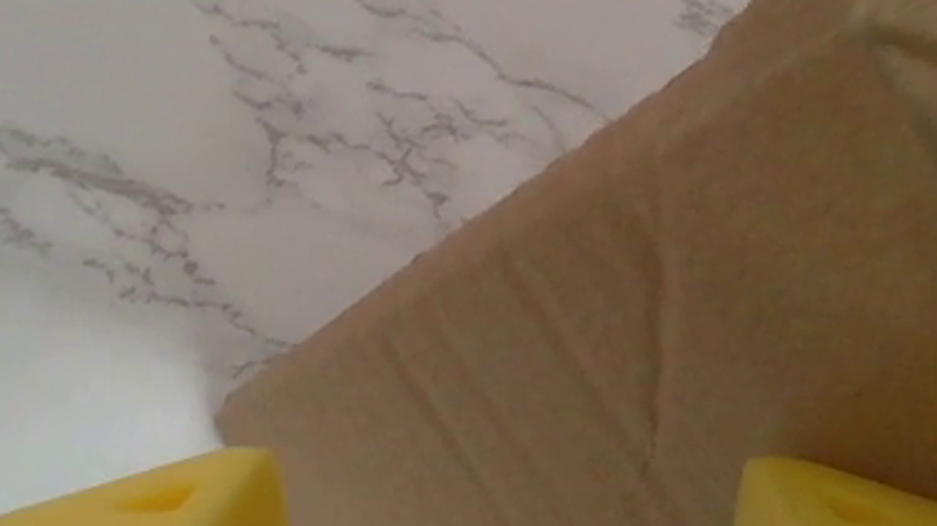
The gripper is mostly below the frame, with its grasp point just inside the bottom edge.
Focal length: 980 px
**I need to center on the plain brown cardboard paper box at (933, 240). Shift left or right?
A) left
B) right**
B) right

